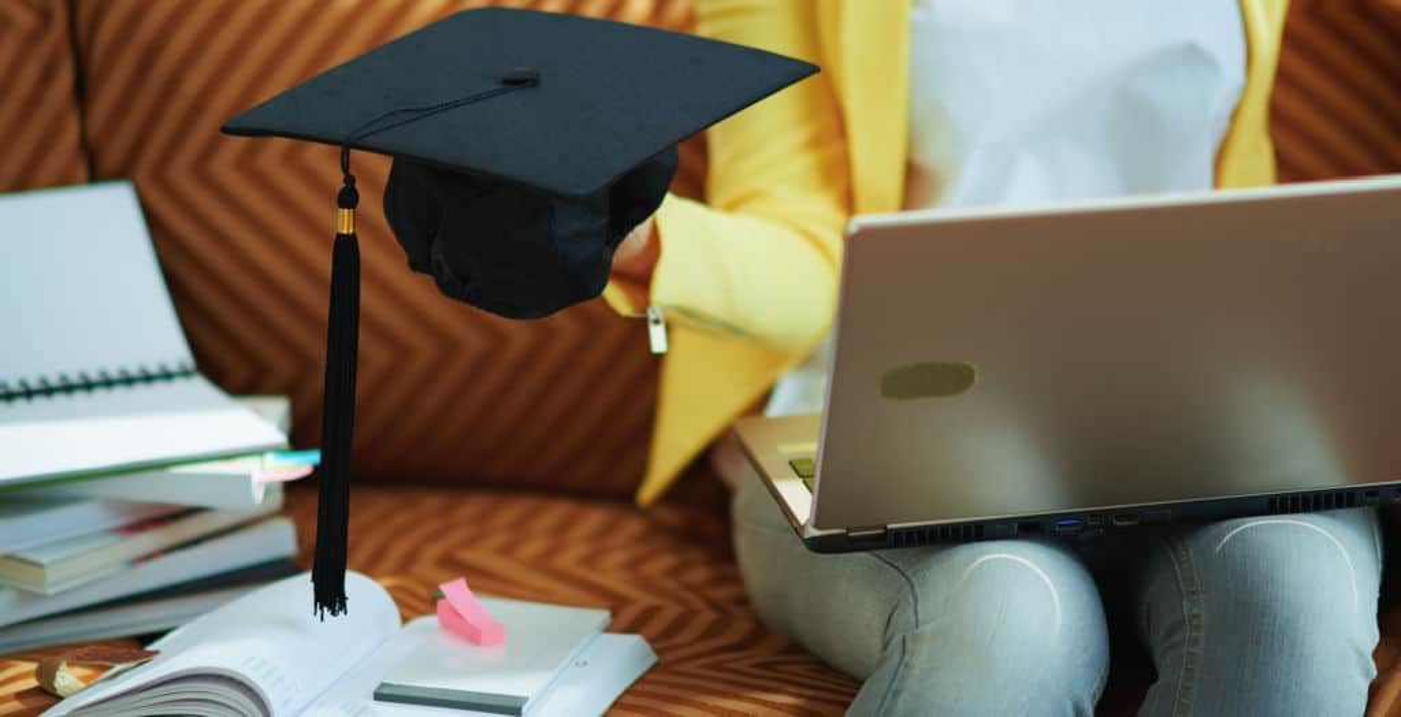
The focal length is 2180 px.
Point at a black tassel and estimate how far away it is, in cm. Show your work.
Pixel: (337, 407)
Opposite edges: (324, 616), (345, 151)
Span in the image = sqrt((345 - 324)^2 + (616 - 151)^2) = 465 px
True span: about 25.5 cm
Depth = focal length * true span / span in the image = 2180 * 25.5 / 465 = 119.5 cm
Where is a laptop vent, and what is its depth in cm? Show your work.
Pixel: (936, 535)
Opposite edges: (891, 539), (983, 531)
Span in the image = sqrt((983 - 891)^2 + (539 - 531)^2) = 92 px
True span: about 5.0 cm
Depth = focal length * true span / span in the image = 2180 * 5.0 / 92 = 118.5 cm
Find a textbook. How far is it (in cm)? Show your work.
Pixel: (192, 475)
Opposite edges: (7, 494), (315, 453)
Span in the image = sqrt((315 - 7)^2 + (494 - 453)^2) = 311 px
True span: about 20.1 cm
Depth = focal length * true span / span in the image = 2180 * 20.1 / 311 = 140.9 cm
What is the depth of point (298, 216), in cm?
164.4
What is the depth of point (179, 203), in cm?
165.6
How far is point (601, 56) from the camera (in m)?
1.20
